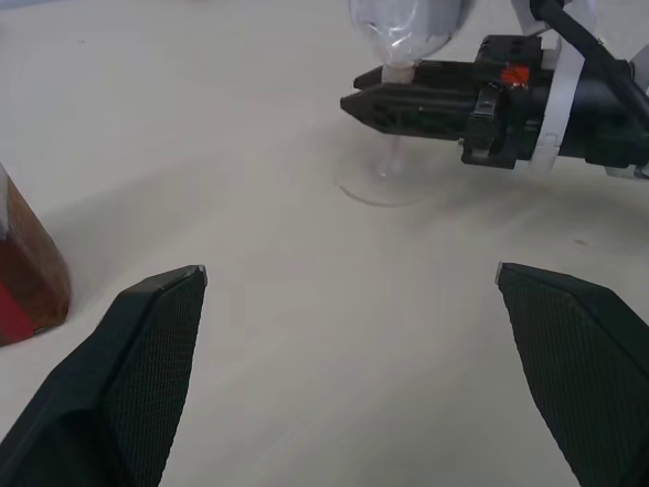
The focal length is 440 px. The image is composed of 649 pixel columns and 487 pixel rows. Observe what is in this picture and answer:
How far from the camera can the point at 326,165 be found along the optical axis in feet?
0.971

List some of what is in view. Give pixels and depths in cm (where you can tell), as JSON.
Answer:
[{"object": "wine glass", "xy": [403, 40]}, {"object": "drink", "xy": [18, 272], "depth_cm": 17.5}, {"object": "bottle", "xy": [1, 250], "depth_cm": 16.5}]

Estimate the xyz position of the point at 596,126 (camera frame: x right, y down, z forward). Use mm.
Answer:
(123, -53, 197)

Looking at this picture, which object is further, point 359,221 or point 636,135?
point 359,221

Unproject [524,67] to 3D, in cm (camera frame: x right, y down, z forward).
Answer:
(9.6, -8.4, 20.7)

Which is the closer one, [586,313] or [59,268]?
[586,313]

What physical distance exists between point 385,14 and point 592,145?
114 mm

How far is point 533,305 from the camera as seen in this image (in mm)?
87

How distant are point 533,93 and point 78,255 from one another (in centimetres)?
24.8

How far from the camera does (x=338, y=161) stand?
0.298m

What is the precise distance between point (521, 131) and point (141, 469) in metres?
0.209

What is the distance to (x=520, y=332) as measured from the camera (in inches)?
3.67

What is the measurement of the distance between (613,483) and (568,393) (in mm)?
15

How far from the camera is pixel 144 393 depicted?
0.066 meters

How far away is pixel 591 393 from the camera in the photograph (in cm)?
7.1

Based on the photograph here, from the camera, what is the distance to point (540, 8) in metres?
0.178

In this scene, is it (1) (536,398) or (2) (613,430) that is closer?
(2) (613,430)

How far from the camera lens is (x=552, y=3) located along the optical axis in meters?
0.172
